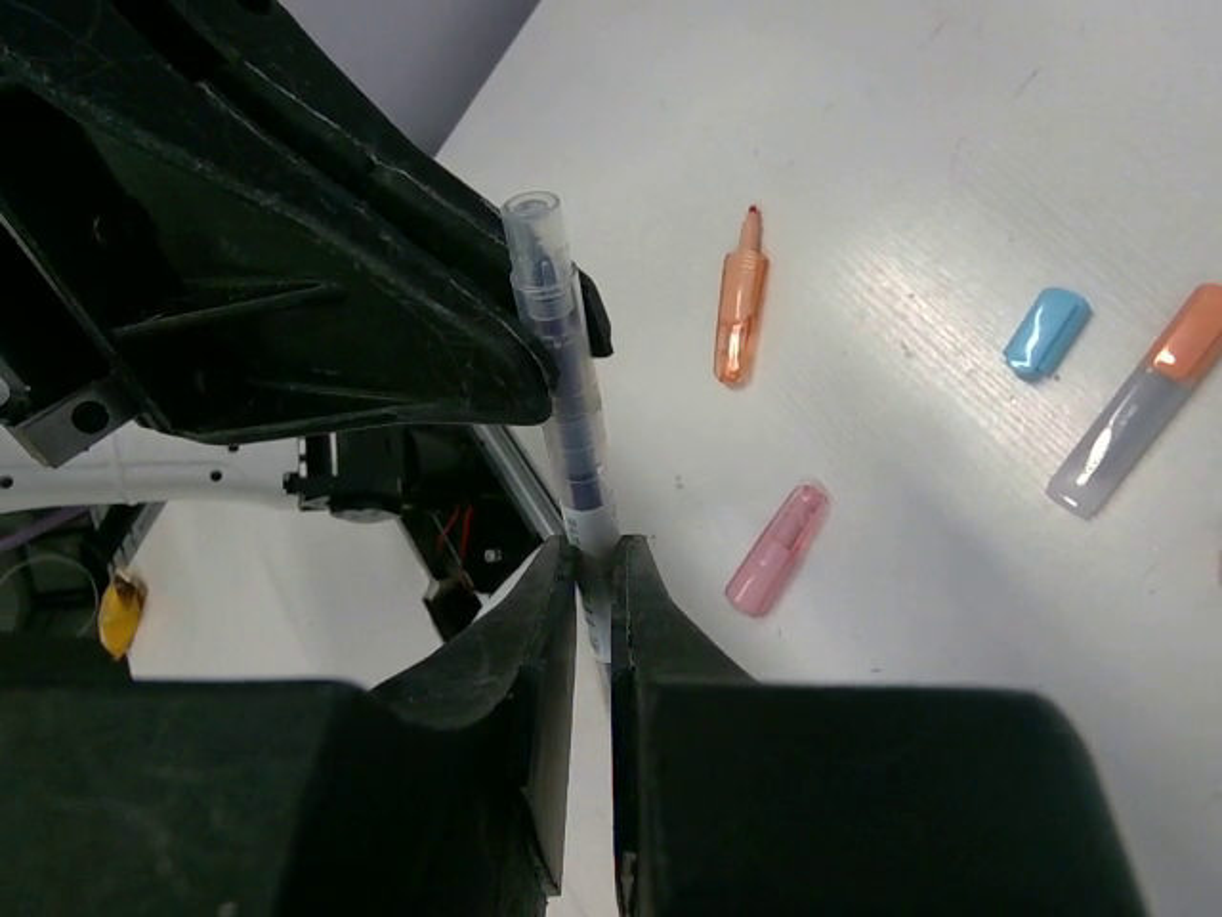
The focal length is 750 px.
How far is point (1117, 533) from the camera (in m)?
0.352
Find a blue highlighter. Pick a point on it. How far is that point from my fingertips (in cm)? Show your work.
Where the fingertips would meet: pixel (597, 549), depth ≈ 14.9 cm
Blue highlighter: pixel (1058, 316), depth ≈ 36.2 cm
Forward = object depth − fingertip depth = 36.2 − 14.9 = 21.3 cm
Right of the fingertips ≈ 21.6 cm
Down from the fingertips ≈ -8.6 cm
Distance = √(forward² + right² + down²) = √(21.3² + 21.6² + (-8.6)²) = 31.5 cm
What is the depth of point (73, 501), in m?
0.411
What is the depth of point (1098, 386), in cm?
36.2
